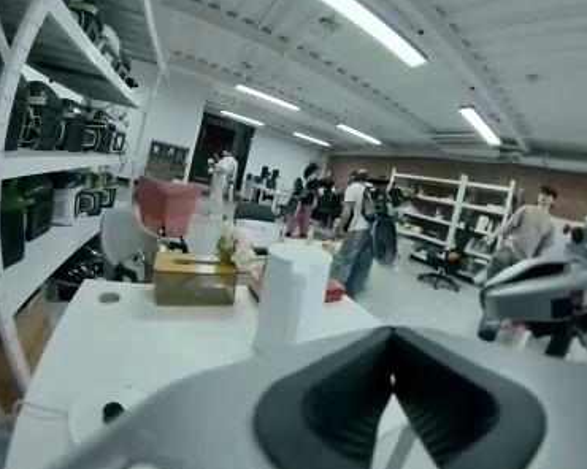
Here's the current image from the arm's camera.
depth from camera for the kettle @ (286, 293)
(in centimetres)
45.7cm
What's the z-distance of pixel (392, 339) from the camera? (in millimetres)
98mm
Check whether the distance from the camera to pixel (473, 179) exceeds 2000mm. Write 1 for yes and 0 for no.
1
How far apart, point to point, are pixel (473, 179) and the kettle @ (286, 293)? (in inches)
186.2in
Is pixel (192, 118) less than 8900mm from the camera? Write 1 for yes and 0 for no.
1
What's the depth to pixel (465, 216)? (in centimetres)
361.4cm
